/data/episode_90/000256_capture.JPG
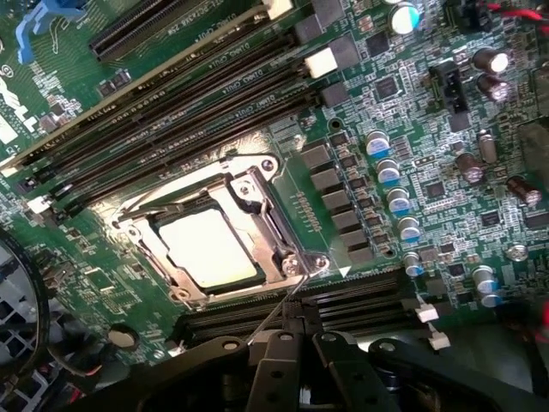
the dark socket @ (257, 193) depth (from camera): 147 millimeters
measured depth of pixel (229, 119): 135 millimeters
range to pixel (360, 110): 124 millimeters
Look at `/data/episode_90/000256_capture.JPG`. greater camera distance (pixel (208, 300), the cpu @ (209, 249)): pixel (208, 300)
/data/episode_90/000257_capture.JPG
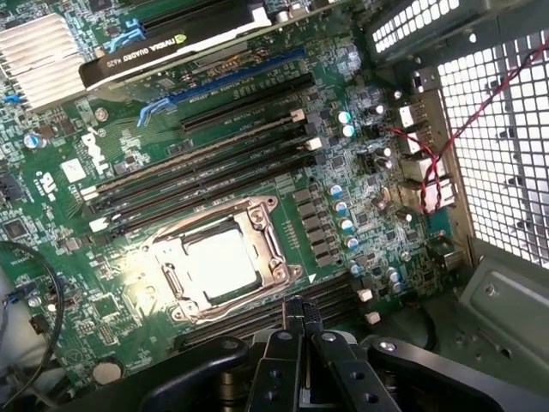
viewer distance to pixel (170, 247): 231 millimeters
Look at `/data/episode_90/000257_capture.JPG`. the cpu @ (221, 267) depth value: 236 millimeters
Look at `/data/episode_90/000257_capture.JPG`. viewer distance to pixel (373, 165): 228 millimeters
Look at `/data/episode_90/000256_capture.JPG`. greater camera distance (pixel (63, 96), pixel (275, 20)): pixel (63, 96)
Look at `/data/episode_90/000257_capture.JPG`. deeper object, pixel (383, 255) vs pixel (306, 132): pixel (383, 255)
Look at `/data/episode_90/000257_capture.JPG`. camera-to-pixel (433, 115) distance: 210 millimeters
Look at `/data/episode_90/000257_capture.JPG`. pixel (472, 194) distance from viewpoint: 204 millimeters
